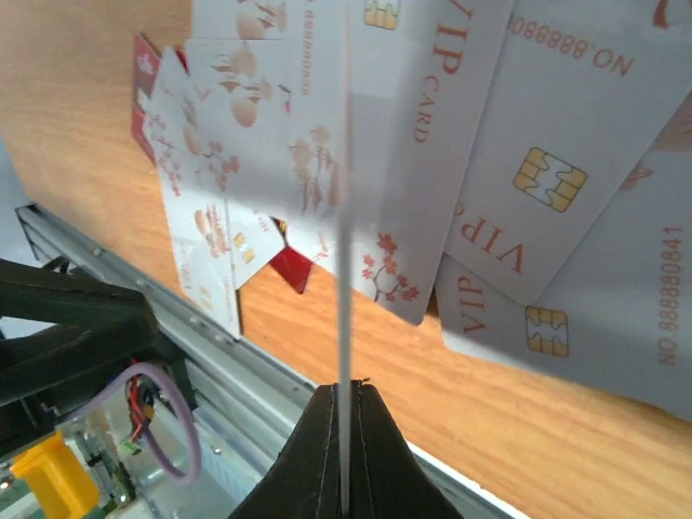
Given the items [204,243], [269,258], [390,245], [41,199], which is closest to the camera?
[390,245]

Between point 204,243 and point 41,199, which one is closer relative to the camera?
point 204,243

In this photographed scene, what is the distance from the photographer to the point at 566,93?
73 millimetres

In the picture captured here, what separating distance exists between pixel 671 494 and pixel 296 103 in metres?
0.13

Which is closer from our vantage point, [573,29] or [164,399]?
[573,29]

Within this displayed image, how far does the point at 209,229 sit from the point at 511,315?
0.431 feet

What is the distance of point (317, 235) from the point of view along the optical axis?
13.2cm

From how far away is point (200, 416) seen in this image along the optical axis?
292 millimetres

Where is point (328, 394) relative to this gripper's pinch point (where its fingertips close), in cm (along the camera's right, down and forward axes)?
(-0.4, -0.6, -1.0)

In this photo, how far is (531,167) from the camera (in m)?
0.08

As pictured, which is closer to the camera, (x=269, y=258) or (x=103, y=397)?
(x=269, y=258)

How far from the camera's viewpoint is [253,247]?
6.41 inches

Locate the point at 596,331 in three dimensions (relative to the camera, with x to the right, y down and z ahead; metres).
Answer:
(0.051, 0.015, 0.085)

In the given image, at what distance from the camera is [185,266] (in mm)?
218

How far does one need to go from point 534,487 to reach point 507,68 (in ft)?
0.35

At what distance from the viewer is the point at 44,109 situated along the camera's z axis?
0.30 meters

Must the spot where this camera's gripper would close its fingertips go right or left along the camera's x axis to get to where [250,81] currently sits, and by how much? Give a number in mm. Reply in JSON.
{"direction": "left", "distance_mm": 28}

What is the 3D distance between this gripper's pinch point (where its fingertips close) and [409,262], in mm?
40

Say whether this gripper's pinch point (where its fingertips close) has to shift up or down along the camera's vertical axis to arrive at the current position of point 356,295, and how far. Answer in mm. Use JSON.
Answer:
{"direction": "up", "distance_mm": 21}

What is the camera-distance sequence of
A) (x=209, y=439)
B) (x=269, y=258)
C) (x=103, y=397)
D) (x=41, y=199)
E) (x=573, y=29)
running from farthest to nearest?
(x=41, y=199) > (x=103, y=397) > (x=209, y=439) > (x=269, y=258) > (x=573, y=29)

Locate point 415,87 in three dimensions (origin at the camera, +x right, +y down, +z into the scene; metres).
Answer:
(0.016, -0.036, 0.090)

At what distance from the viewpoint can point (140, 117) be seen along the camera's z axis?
0.629ft

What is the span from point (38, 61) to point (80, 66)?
74 mm

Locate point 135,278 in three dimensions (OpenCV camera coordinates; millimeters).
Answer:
(-156, 16, 318)

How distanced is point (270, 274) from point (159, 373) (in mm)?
163

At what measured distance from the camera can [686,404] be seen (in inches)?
3.10

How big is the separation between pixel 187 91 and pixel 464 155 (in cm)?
11.2
